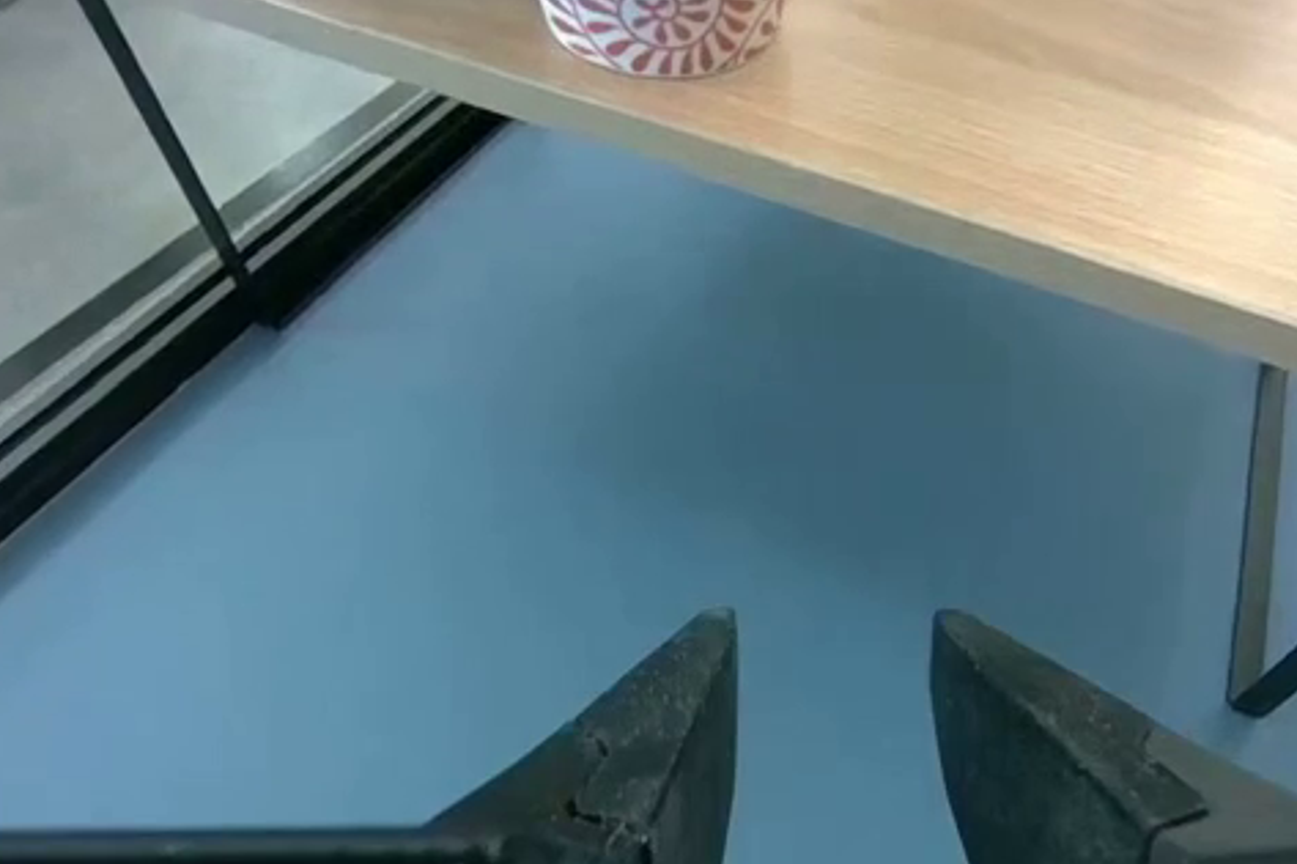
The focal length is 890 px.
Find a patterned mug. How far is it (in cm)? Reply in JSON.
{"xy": [648, 31], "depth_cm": 21.4}
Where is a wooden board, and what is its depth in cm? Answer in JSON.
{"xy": [1232, 157], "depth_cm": 22.4}
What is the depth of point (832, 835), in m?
0.263
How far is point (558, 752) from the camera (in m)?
0.069
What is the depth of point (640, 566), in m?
0.312
